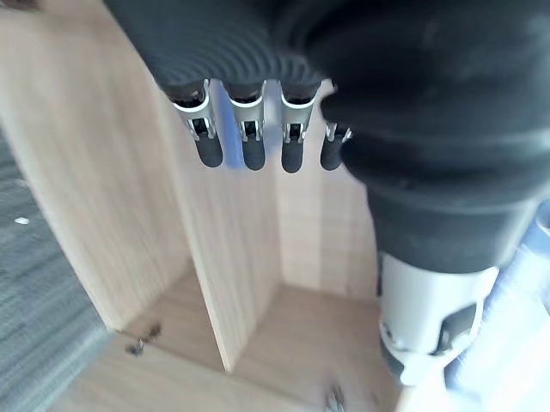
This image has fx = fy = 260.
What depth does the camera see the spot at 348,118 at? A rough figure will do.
9 centimetres
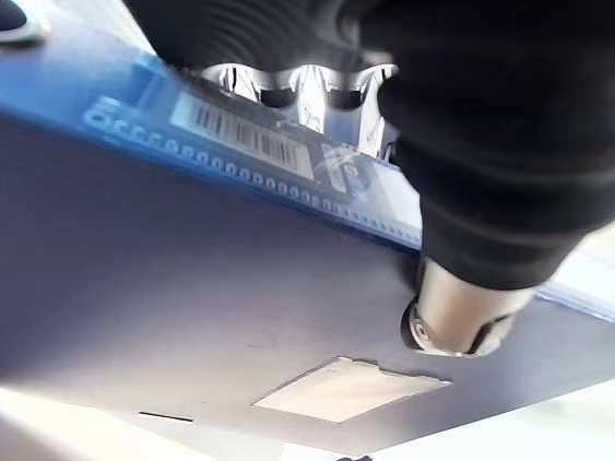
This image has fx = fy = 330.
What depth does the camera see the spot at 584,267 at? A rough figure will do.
13 centimetres
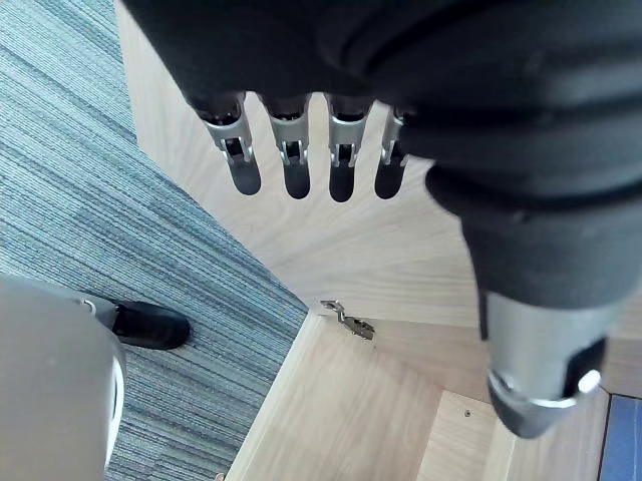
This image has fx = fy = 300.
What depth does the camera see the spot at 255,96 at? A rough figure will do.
24 centimetres
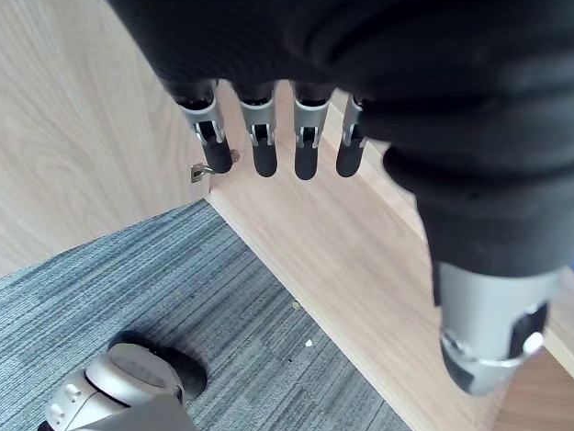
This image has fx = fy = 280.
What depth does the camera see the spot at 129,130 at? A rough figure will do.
36 centimetres
